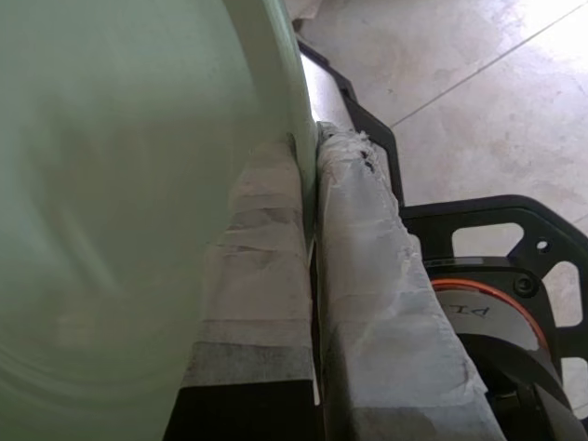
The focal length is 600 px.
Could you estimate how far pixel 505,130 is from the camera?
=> ~1.122 meters.
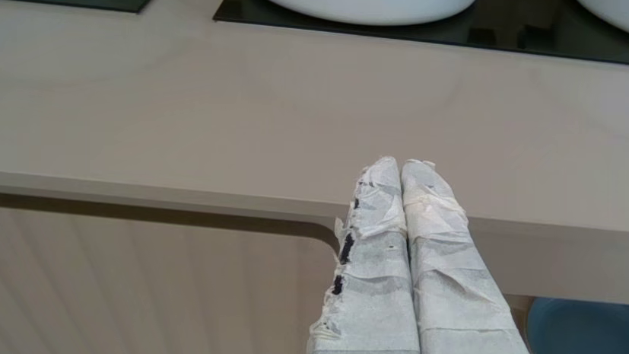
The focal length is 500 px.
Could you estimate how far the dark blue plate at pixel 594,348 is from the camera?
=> ~0.684 meters.
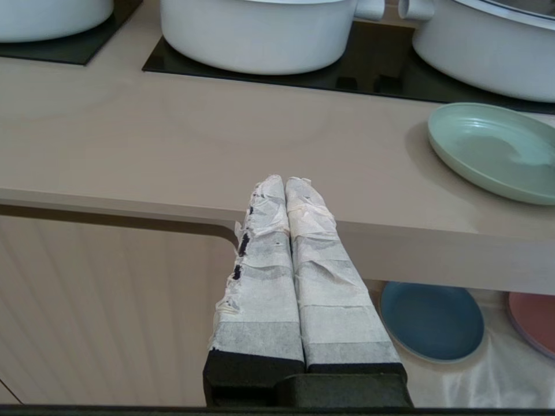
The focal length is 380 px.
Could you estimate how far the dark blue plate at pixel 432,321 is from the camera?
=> ~0.749 meters.
